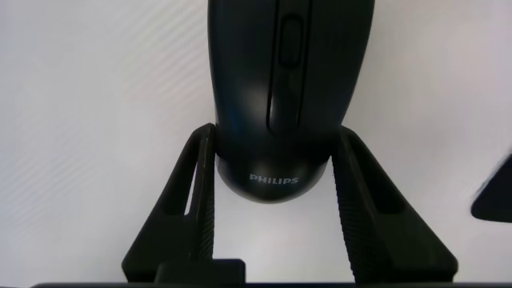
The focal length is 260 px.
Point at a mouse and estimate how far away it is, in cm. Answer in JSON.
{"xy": [286, 44], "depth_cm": 8.4}
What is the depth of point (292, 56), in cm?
8.5
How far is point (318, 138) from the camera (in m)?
0.10
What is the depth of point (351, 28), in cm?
8.5
